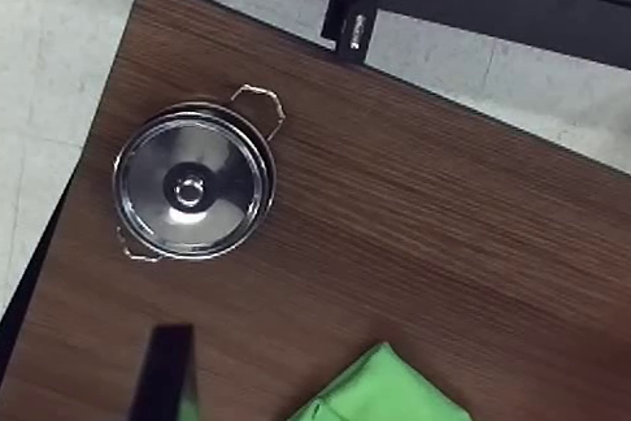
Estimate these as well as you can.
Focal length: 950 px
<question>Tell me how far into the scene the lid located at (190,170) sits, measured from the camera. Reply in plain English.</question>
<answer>The z-distance from the camera to the lid located at (190,170) is 0.577m.</answer>
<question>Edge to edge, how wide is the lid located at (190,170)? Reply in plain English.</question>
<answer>The width across the lid located at (190,170) works out to 0.094m.</answer>
